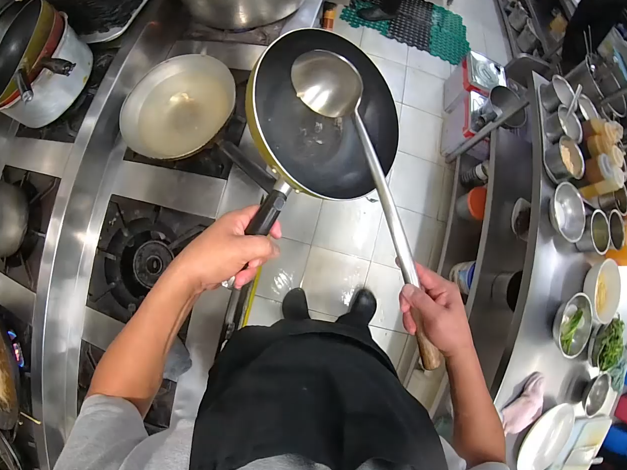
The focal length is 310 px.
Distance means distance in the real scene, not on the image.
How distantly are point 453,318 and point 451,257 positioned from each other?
1010 millimetres

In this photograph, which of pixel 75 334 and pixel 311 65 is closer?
pixel 311 65

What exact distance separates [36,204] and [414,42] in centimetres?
203.7

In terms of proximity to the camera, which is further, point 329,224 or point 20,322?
point 329,224

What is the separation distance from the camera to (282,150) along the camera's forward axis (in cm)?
47.7

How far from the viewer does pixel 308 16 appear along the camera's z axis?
74.2 cm

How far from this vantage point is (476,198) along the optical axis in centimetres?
120.7

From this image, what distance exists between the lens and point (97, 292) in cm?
60.7

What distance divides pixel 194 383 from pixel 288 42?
0.730m

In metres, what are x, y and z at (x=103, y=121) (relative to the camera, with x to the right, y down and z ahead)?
(-0.521, -0.300, 0.604)

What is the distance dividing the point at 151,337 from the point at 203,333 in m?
0.334

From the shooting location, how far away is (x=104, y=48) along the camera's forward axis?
58.1cm

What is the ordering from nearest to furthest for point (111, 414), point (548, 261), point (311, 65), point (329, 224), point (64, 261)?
point (111, 414)
point (311, 65)
point (64, 261)
point (548, 261)
point (329, 224)

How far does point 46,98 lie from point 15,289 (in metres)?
0.483

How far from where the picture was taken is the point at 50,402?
0.498 metres

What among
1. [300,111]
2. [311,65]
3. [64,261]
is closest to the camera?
[311,65]

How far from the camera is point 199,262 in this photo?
325mm

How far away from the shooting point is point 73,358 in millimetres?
591

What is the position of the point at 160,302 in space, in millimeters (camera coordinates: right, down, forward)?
(-174, 77, 314)

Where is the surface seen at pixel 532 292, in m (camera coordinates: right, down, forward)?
(0.573, 0.136, 0.634)

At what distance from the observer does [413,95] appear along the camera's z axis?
1.526 meters

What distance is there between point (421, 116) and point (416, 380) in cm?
132.2
